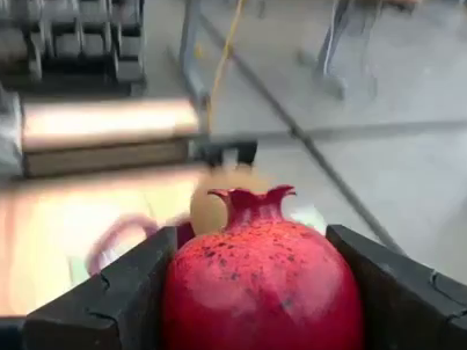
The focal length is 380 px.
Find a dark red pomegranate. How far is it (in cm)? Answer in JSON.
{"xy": [261, 297], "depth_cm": 7.7}
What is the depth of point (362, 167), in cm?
218.0
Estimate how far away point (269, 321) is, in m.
0.07
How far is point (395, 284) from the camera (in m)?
0.07
